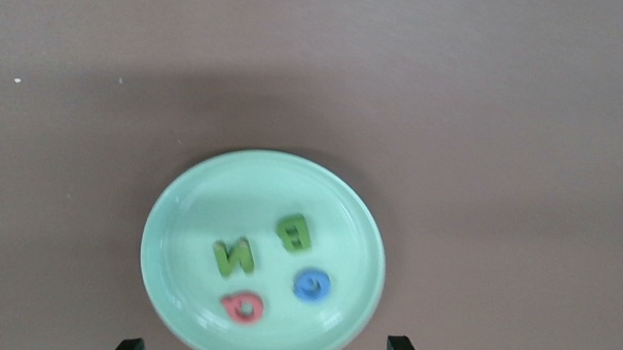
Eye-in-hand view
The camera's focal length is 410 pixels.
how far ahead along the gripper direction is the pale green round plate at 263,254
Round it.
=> It's 19 centimetres.
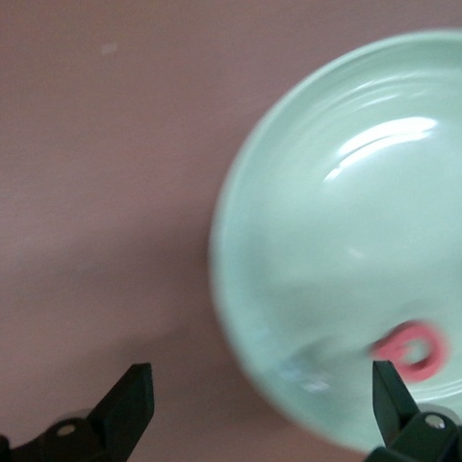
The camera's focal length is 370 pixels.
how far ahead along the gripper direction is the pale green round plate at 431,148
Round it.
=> It's 3 centimetres.
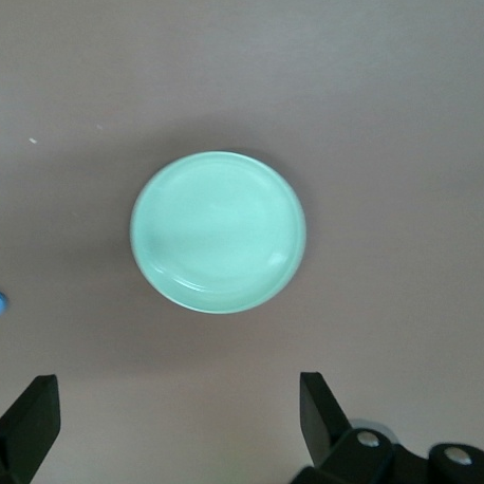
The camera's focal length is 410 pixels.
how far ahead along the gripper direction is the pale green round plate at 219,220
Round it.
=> It's 33 centimetres.
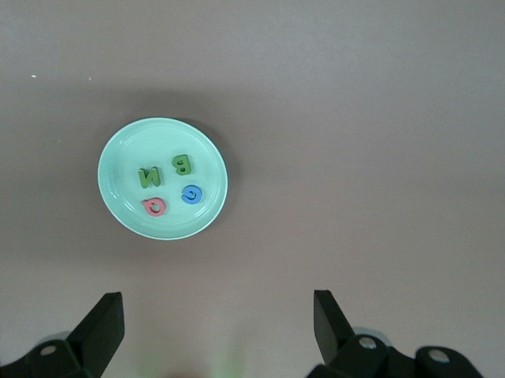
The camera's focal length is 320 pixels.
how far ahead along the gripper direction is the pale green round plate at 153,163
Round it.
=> It's 35 centimetres.
